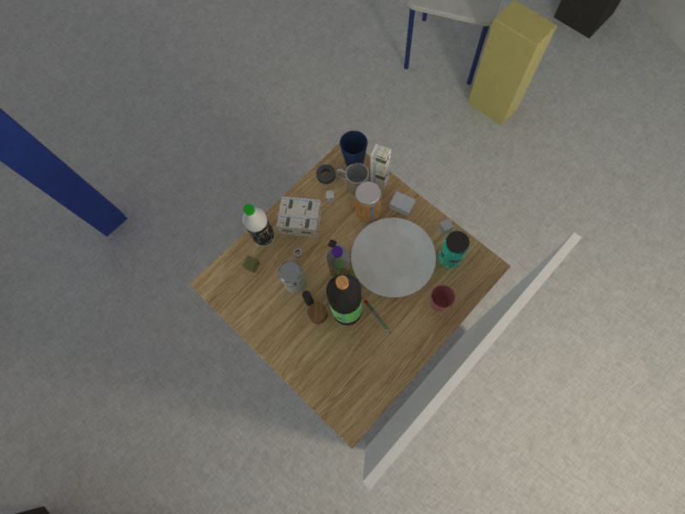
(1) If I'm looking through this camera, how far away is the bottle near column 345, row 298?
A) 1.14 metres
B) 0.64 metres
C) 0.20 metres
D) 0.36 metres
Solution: A
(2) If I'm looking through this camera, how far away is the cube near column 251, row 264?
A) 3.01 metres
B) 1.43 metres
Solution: B
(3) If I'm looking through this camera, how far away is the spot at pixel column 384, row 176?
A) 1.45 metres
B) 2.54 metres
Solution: A
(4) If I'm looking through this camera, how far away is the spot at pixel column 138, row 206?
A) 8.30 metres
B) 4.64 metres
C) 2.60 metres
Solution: C
